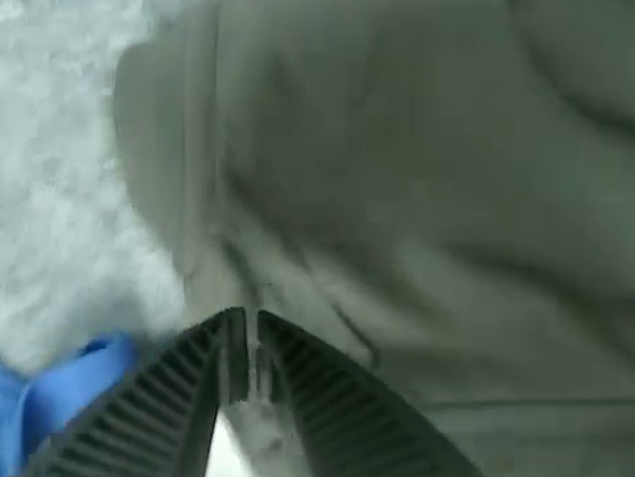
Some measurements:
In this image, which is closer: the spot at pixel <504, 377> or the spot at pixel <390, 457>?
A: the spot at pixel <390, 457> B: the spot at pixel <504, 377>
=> A
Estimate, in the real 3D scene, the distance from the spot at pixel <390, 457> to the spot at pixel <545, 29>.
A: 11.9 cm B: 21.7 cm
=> A
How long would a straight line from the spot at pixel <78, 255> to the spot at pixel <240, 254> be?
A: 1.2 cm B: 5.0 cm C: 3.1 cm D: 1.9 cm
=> B
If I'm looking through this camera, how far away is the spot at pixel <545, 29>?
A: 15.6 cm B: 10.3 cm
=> A
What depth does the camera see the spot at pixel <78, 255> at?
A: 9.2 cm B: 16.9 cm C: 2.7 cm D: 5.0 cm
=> B
